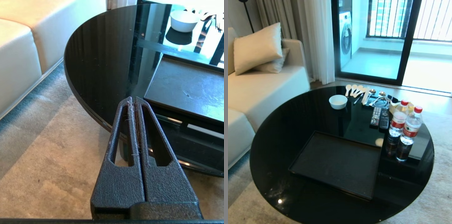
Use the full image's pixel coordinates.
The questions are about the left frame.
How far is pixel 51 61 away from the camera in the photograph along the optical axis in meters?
1.119

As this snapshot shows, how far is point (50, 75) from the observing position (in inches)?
51.36

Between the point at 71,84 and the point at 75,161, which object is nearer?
the point at 71,84

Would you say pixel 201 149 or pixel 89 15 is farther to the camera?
pixel 89 15

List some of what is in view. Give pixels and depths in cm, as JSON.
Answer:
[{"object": "tray", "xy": [218, 96], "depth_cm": 55.7}]

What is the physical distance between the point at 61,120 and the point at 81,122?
10.5 centimetres

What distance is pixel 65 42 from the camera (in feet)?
3.856

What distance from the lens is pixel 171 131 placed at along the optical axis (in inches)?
18.53

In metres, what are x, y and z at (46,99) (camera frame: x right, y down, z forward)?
(-0.376, -0.069, 1.161)

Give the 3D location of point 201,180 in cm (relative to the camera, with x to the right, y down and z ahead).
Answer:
(38.2, 29.2, 85.3)

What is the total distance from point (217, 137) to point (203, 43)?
478 millimetres

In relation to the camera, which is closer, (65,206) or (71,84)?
(71,84)

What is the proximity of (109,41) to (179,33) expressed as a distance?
0.315 metres

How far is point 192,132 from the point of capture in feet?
1.548

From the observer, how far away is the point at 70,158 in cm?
90.4

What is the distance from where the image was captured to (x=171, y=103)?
53.0 cm

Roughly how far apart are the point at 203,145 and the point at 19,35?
0.808 meters

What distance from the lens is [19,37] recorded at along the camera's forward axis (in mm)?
844
